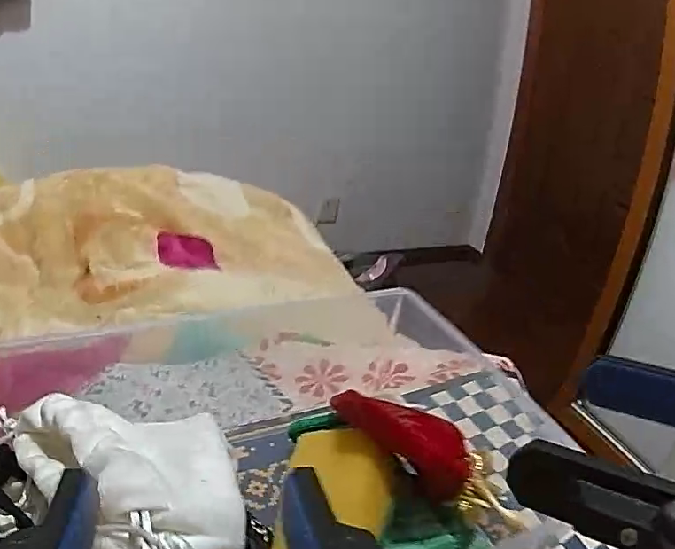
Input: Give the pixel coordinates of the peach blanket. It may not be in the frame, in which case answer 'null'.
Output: 103,253
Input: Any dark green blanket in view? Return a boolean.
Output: false
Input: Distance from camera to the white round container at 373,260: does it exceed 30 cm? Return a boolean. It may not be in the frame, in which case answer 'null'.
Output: null
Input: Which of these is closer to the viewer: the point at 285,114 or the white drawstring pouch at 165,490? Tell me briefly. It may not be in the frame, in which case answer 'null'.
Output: Going with the white drawstring pouch at 165,490.
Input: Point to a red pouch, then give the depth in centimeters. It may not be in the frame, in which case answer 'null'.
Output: 412,439, 19.4 cm
